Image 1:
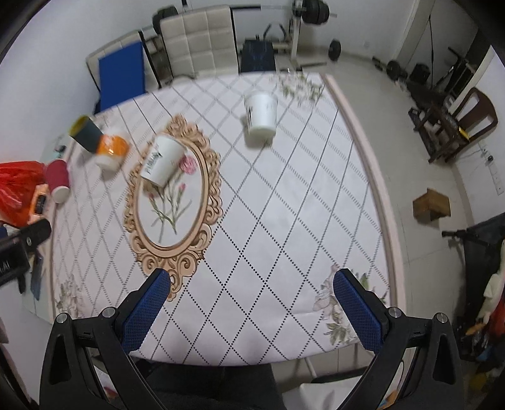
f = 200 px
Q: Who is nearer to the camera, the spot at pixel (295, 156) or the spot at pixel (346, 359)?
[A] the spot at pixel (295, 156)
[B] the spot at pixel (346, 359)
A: A
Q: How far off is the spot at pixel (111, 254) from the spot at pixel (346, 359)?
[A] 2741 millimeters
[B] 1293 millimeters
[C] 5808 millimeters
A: B
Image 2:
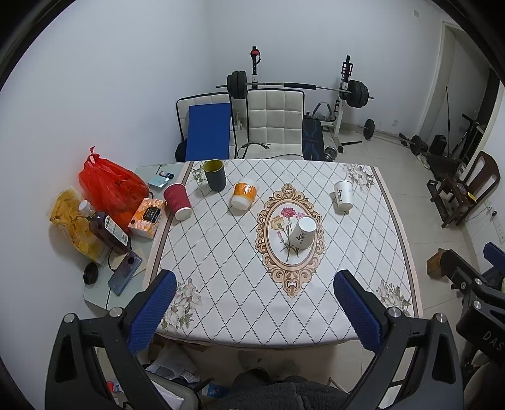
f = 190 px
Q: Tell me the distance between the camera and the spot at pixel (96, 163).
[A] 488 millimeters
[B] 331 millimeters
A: A
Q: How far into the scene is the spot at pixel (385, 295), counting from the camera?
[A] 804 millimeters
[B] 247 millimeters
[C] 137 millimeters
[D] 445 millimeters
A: D
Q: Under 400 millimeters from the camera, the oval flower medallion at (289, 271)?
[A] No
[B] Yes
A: A
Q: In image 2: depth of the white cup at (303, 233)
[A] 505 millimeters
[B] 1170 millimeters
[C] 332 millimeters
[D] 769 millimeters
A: A
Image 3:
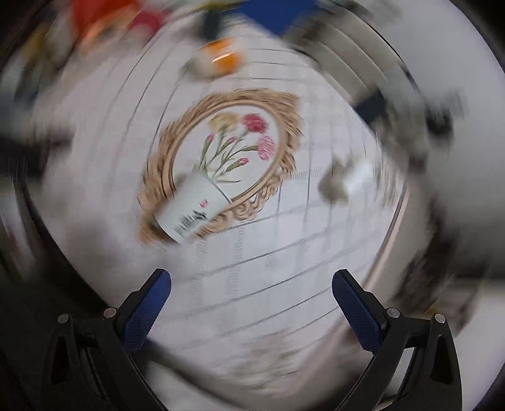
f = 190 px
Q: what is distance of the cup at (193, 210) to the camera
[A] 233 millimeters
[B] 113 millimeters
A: A
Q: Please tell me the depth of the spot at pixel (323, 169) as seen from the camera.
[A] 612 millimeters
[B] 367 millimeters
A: B
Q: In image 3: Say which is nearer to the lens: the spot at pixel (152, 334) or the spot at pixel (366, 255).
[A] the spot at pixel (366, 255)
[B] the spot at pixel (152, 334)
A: B
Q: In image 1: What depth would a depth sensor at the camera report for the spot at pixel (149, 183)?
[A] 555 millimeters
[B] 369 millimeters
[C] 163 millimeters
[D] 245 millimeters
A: B
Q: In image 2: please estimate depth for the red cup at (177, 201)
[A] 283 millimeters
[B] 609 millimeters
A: B
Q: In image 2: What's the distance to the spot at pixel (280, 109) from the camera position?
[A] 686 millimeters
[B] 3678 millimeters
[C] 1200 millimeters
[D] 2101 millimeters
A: C
